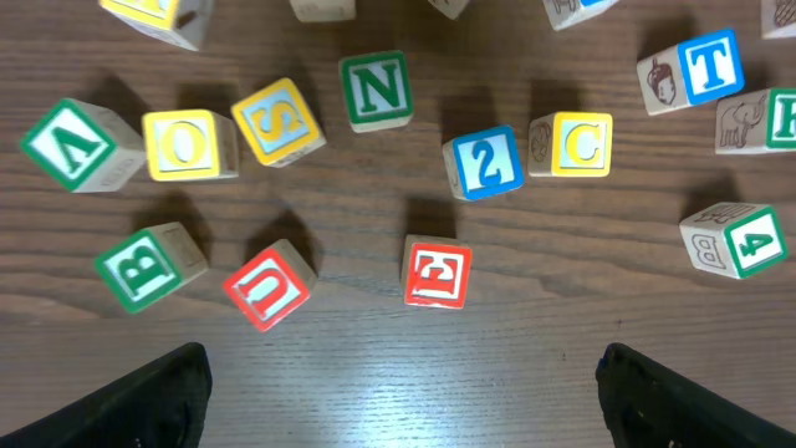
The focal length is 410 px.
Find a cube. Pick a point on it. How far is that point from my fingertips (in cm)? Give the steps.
Where the fingertips would meet: pixel (396, 367), depth ≈ 9.5 cm
Cube: pixel (734, 235), depth ≈ 20.4 cm
Forward = object depth - fingertip depth = 20.4 - 9.5 = 10.9 cm
Right of the fingertips ≈ 17.1 cm
Down from the fingertips ≈ -2.8 cm
Straight-line distance = √(forward² + right² + down²) = √(10.9² + 17.1² + (-2.8)²) = 20.5 cm
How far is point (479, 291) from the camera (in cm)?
22.7
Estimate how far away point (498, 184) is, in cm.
19.1
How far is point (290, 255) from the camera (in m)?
0.199
